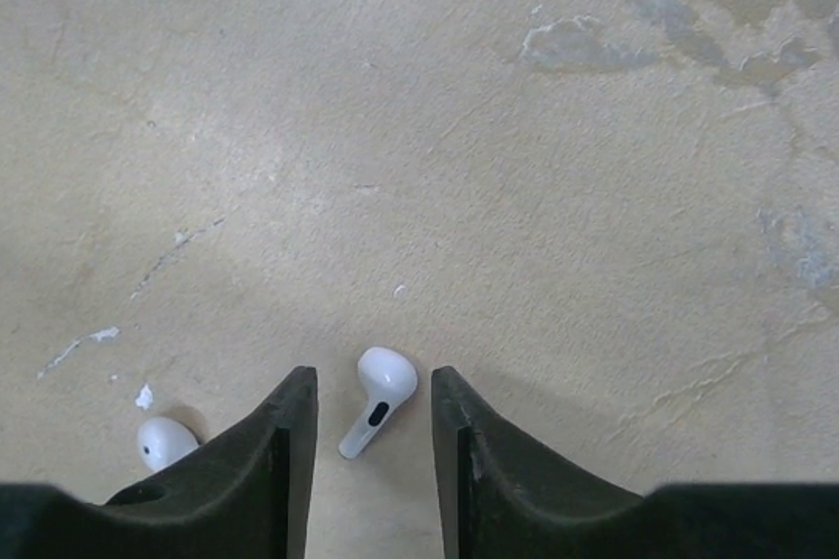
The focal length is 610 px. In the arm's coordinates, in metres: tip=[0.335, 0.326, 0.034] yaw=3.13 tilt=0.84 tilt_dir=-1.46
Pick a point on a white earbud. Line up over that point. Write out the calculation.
White earbud: at (167, 439)
Where the gripper would land: (383, 369)
Error right in the picture: about -0.060 m
Error up in the picture: about -0.020 m
Picture right, in the arm's axes = (cos(yaw), sin(yaw)) = (cos(3.13), sin(3.13)) = (-1.000, 0.012)
Picture up, in the arm's axes = (-sin(yaw), cos(yaw)) = (-0.012, -1.000)
Move = error right * picture right + error up * picture up = -0.060 * (-1.000, 0.012) + (-0.020) * (-0.012, -1.000) = (0.060, 0.019) m
Target = tip + move = (0.335, 0.326) + (0.060, 0.019) = (0.395, 0.345) m
Length of the move = sqrt(0.060^2 + 0.019^2) = 0.063 m
Lined up before the move (within 0.02 m)? 0.063 >= 0.02, so no
